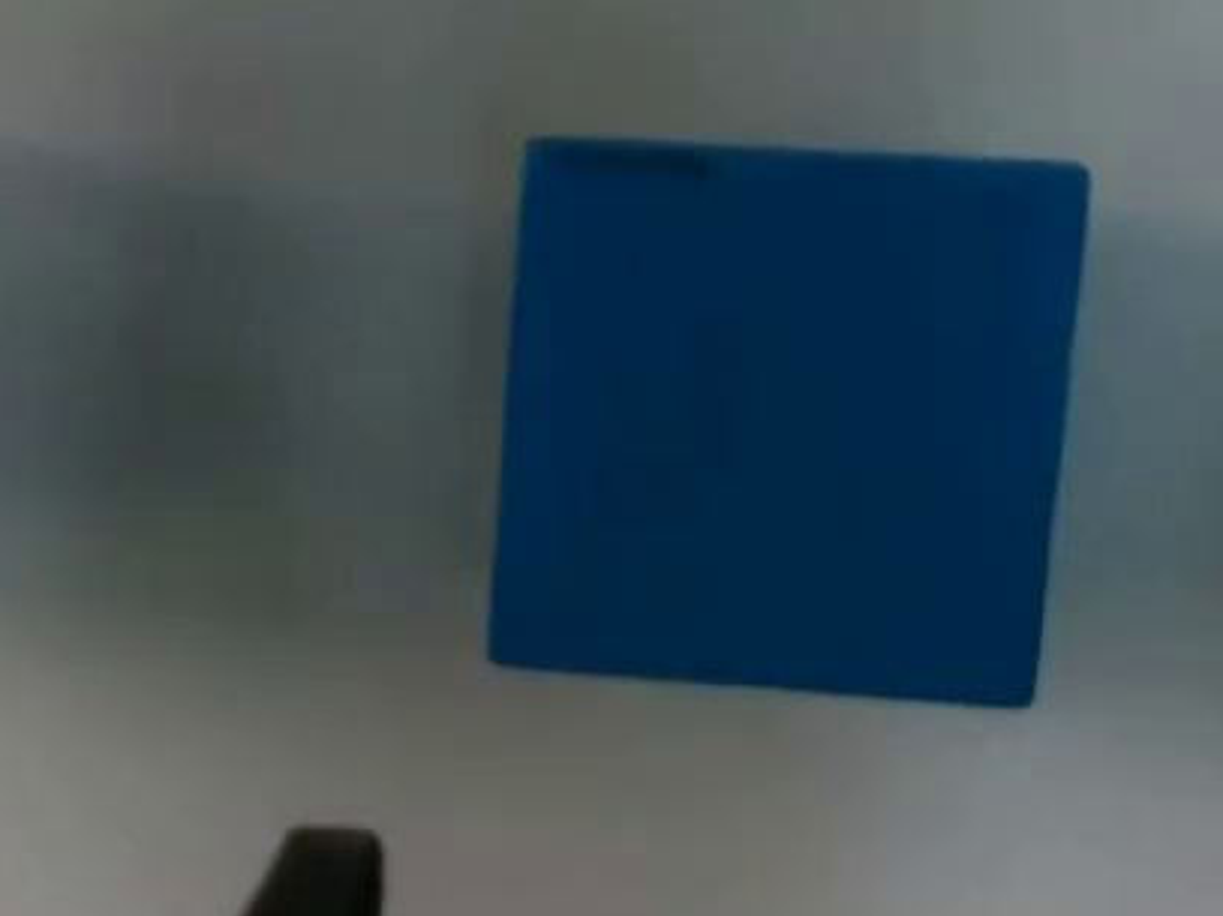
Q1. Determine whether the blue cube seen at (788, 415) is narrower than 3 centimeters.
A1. No

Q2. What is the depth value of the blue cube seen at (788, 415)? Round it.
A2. 16 centimeters

